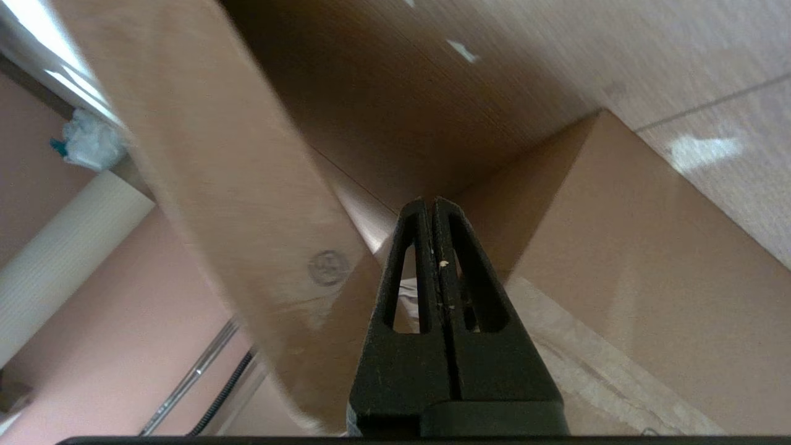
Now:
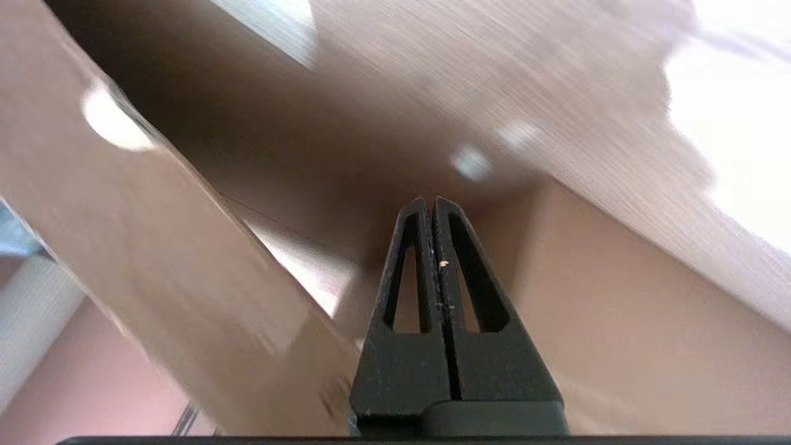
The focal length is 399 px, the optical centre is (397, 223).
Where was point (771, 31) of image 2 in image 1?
out of view
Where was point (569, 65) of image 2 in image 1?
out of view
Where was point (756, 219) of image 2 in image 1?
out of view
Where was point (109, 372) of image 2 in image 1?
[153, 291]
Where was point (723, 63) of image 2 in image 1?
out of view
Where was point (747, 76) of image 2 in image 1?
out of view
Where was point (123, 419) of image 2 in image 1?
[159, 337]
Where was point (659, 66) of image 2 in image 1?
out of view
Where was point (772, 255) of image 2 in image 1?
out of view
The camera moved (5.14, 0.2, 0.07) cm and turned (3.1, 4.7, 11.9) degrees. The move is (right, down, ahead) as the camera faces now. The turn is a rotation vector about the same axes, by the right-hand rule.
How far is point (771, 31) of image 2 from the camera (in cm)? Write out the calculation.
Match in image 1: out of view, so can't triangulate
Estimated depth: about 10.3 cm
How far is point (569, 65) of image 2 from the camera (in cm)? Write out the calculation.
Match in image 1: out of view, so can't triangulate
Estimated depth: about 13.0 cm
